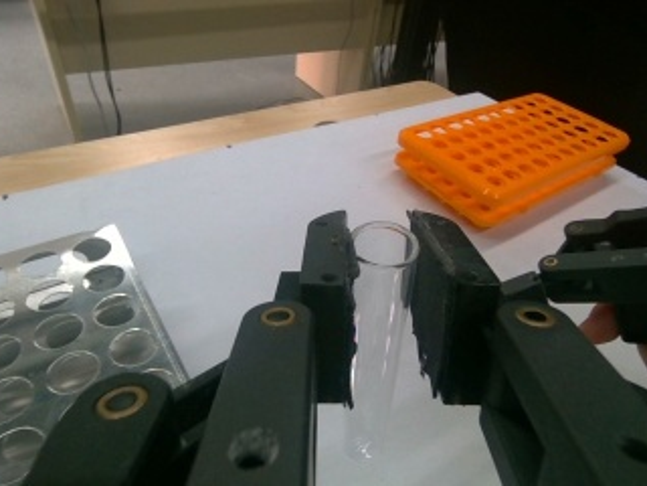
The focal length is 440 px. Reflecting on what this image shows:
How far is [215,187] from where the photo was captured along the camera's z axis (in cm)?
40.3

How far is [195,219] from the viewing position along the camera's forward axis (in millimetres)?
367

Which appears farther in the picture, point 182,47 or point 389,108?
point 182,47

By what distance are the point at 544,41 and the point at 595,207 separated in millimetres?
900

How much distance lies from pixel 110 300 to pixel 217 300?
0.104 meters

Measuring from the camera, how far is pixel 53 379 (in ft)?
0.565

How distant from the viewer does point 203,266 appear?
0.328 meters

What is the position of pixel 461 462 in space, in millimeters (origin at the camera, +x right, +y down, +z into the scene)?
(75, 120, 236)

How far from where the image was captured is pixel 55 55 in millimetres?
1314

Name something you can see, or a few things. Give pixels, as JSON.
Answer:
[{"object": "clear glass test tube", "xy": [381, 304]}]

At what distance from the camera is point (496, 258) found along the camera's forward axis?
0.364 meters

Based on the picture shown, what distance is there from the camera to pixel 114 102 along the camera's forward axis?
141.9 cm

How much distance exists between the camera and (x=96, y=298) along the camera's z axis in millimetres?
204

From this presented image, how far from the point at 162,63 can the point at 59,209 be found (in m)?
1.234

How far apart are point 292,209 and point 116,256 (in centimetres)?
18.3

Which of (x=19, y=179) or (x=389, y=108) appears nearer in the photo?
(x=19, y=179)

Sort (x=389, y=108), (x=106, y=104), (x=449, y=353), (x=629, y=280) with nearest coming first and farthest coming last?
(x=449, y=353) → (x=629, y=280) → (x=389, y=108) → (x=106, y=104)

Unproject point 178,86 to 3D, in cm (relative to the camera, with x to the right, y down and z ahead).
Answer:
(-70.4, -76.4, 214.9)
